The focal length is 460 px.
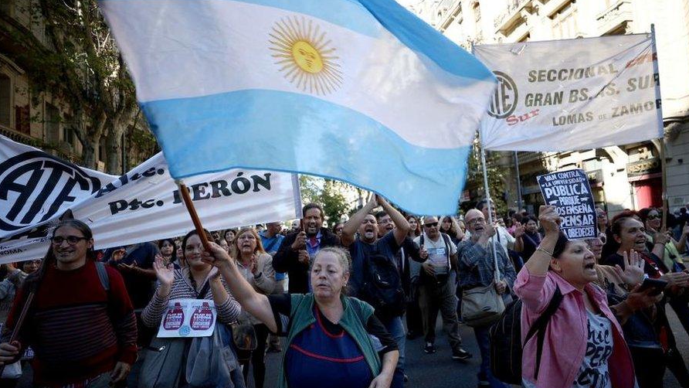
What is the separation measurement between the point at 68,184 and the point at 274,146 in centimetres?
268

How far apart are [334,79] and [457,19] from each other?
1569 inches

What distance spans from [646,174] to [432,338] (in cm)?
1911

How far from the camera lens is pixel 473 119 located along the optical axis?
2674 millimetres

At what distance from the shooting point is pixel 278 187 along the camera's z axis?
3.96 meters

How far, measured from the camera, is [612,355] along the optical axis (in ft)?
8.94

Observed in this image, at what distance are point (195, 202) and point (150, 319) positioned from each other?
98 cm

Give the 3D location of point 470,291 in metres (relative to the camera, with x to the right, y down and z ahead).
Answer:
(1.29, 1.00, 4.75)

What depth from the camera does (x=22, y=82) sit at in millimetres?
20839

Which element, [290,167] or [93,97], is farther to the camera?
[93,97]

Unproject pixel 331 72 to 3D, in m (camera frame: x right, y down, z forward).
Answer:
(-0.07, -0.61, 2.32)

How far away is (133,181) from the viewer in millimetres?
3577

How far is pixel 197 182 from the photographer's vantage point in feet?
12.1

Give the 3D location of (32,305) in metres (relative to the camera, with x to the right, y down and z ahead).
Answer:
(-1.91, 0.68, 2.77)

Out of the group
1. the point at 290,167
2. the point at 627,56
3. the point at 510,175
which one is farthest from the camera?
the point at 510,175

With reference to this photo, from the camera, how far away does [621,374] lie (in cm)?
270

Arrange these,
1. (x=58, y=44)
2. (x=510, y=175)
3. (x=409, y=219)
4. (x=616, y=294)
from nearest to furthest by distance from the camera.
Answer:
(x=616, y=294) → (x=409, y=219) → (x=58, y=44) → (x=510, y=175)

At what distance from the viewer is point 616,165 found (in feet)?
73.3

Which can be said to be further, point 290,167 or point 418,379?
point 418,379

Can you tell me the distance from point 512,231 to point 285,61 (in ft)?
27.1

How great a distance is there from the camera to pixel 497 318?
458 centimetres

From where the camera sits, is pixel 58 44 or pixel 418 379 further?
pixel 58 44

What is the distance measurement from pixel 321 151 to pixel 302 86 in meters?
0.33
